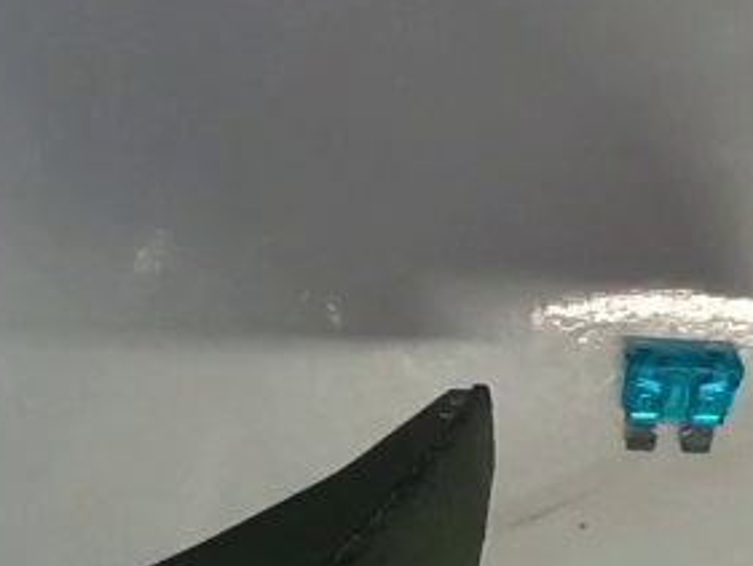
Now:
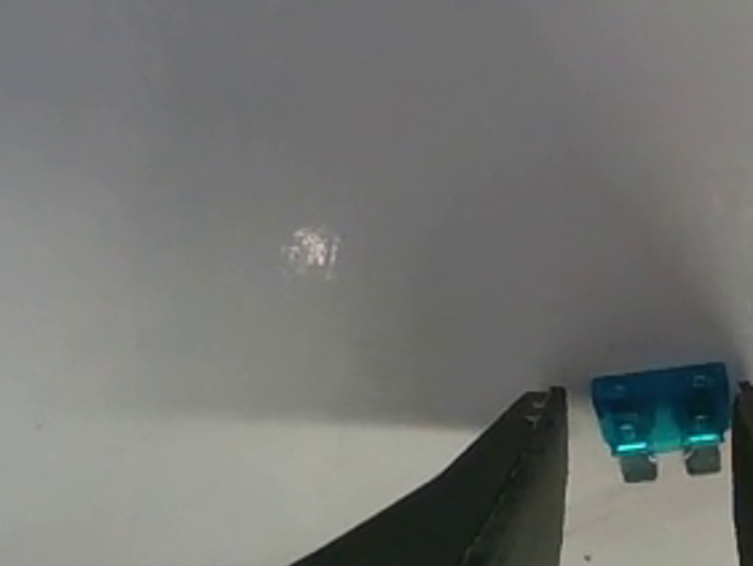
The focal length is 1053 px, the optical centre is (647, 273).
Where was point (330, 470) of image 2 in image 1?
[358, 436]
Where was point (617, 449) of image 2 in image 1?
[631, 415]
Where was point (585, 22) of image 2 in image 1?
[636, 39]
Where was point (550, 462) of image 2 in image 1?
on the gripper
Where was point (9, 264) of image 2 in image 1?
[82, 225]
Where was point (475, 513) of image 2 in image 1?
on the gripper
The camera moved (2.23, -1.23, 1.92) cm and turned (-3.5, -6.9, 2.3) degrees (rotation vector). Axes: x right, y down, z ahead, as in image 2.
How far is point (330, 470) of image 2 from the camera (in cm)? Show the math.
Same point in image 1: (358, 436)
Lens distortion: small
Without the rotation = (358, 436) rotated by (3.5, 6.9, -2.3) degrees = (498, 376)
Parallax in x = 498 - 330 = 168 px
Pixels from centre = 498 - 647 = -149 px
Depth = (focal length * move right - pixels from centre * move ahead) / parallax = (1053 * 2.23 - (-149) * 1.92) / 168 = (2348.19 - (-286.08)) / 168 = 2634.27 / 168 = 15.7 cm
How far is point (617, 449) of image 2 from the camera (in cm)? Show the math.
Same point in image 1: (631, 415)
Lens distortion: small
Without the rotation = (631, 415) rotated by (3.5, 6.9, -2.3) degrees = (762, 349)
Parallax in x = 762 - 617 = 145 px
Pixels from centre = 762 - 647 = 115 px
Depth = (focal length * move right - pixels from centre * move ahead) / parallax = (1053 * 2.23 - 115 * 1.92) / 145 = (2348.19 - 220.8) / 145 = 2127.39 / 145 = 14.7 cm
